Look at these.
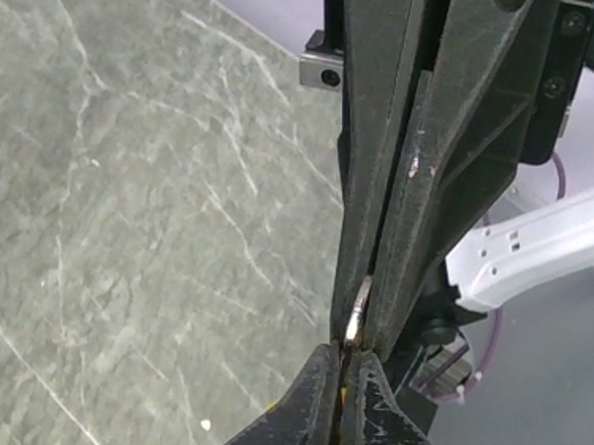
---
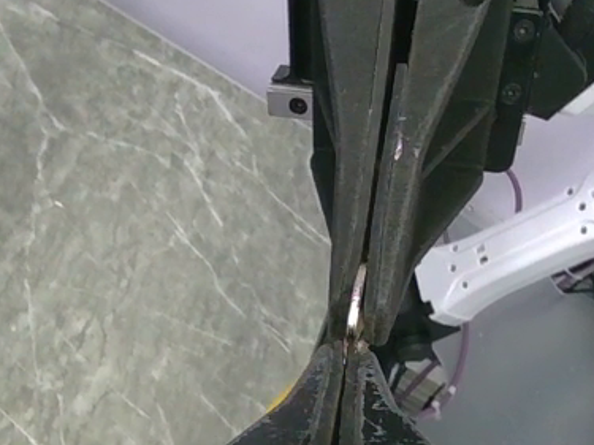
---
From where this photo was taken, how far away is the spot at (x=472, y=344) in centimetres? 78.8
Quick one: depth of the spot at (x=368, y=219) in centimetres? 15.1
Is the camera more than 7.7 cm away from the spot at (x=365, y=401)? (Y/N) Y
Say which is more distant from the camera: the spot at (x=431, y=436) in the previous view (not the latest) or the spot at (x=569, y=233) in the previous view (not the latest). spot at (x=431, y=436) in the previous view (not the latest)
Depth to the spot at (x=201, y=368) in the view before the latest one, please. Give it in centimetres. 61.9
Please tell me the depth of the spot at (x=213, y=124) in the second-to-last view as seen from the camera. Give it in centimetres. 74.2
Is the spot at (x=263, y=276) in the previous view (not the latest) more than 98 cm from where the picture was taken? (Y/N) N
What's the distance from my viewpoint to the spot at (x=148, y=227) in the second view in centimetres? 69.4
